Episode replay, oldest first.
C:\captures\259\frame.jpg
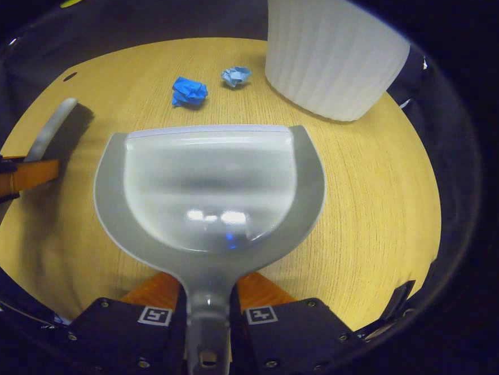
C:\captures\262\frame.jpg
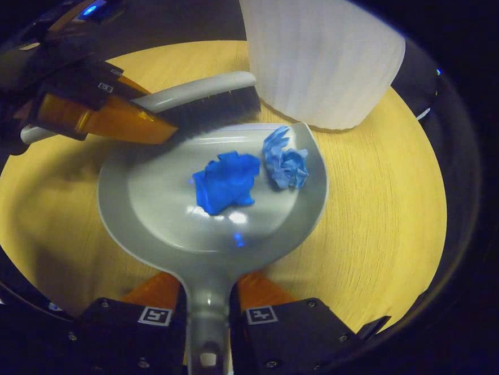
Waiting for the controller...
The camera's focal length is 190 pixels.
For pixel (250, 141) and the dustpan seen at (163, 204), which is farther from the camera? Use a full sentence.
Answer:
Comparing the dustpan seen at (163, 204) and pixel (250, 141), the more distant object is pixel (250, 141).
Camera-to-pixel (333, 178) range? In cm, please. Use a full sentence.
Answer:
The distance between the lens and pixel (333, 178) is 21.1 centimetres.
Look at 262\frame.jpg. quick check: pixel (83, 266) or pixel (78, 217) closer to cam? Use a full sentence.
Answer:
Between pixel (83, 266) and pixel (78, 217), the one that comes first in depth is pixel (83, 266).
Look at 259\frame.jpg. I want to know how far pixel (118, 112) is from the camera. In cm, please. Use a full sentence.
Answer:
Pixel (118, 112) appears at a camera distance of 18.8 centimetres.
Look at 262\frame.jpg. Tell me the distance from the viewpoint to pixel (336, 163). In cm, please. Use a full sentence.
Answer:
In camera coordinates, pixel (336, 163) has a depth of 21.8 centimetres.
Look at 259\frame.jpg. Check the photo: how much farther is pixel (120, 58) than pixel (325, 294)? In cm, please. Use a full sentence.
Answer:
Pixel (120, 58) sits deeper in the scene than pixel (325, 294), by 11.2 centimetres.
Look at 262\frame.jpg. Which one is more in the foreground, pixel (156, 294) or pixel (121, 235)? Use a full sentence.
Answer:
Measured from the camera, the closer of pixel (156, 294) and pixel (121, 235) is pixel (156, 294).
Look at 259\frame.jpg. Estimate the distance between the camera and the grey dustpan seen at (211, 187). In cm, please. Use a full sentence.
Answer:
The camera's distance to the grey dustpan seen at (211, 187) comes out to 16.2 centimetres.
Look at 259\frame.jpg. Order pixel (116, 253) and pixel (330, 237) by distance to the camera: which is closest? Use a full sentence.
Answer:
Checking pixel (116, 253) against pixel (330, 237), the one with less depth is pixel (116, 253).
